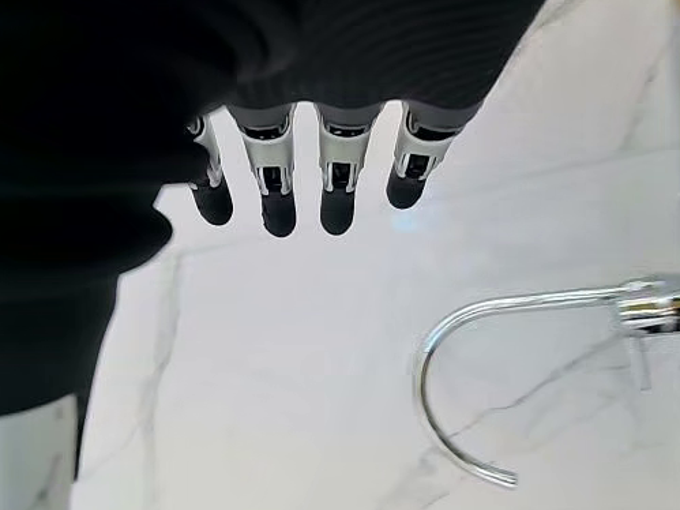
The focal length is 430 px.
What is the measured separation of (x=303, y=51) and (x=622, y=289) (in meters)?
0.542

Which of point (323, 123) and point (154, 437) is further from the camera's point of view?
point (154, 437)

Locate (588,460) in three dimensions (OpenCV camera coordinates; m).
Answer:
(0.339, 0.283, 0.594)

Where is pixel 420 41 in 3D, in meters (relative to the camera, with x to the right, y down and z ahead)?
(0.013, -0.036, 0.076)

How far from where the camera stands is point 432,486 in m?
0.678

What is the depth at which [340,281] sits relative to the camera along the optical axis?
62.4cm

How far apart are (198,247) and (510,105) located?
47.6 cm

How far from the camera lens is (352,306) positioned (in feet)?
2.071

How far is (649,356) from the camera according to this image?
53.5 cm

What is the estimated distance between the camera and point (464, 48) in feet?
0.261

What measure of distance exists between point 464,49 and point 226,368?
733 mm

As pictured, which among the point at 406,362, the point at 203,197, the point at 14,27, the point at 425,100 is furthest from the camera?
the point at 406,362

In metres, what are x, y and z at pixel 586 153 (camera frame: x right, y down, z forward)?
(0.265, -0.108, 0.495)

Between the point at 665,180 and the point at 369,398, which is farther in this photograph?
the point at 369,398

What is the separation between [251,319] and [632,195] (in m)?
0.528

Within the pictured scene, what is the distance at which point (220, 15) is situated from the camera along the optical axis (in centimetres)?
5.6

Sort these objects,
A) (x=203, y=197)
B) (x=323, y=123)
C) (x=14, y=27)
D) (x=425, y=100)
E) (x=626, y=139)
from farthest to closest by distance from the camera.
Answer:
(x=626, y=139), (x=203, y=197), (x=323, y=123), (x=425, y=100), (x=14, y=27)

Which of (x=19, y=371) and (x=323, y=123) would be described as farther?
(x=323, y=123)

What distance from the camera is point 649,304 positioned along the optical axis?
403mm

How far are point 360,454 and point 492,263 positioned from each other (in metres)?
0.388

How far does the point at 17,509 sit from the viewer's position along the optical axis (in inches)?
2.34

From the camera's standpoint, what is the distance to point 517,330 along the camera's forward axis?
22.54 inches

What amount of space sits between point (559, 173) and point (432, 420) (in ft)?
1.084
